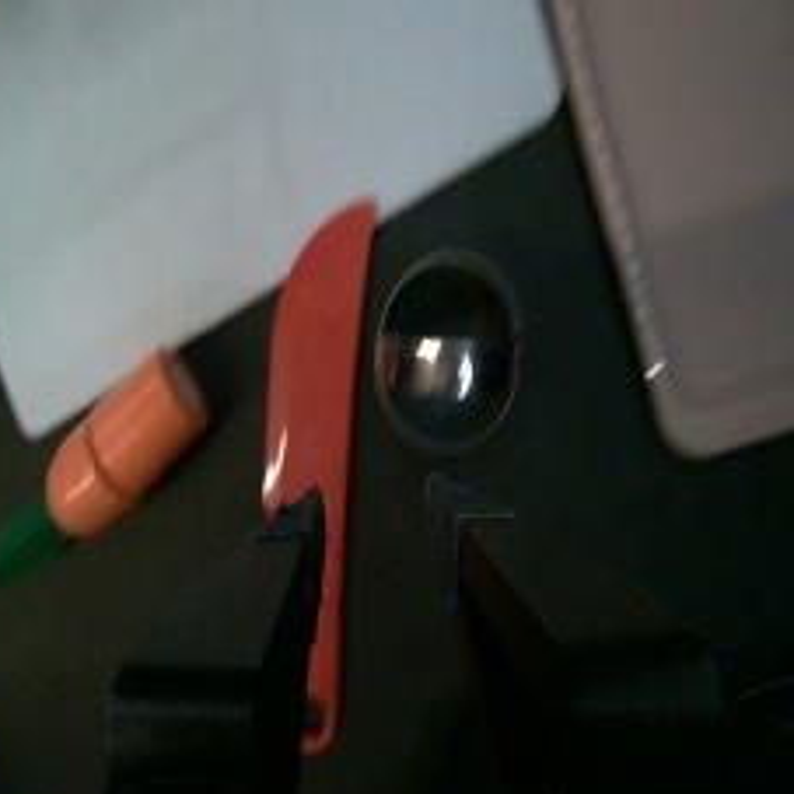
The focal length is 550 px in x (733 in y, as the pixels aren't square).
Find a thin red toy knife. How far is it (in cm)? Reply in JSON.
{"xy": [323, 295], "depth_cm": 23.4}
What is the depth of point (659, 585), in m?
0.24
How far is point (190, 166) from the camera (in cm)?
23.7
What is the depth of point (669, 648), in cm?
7.3
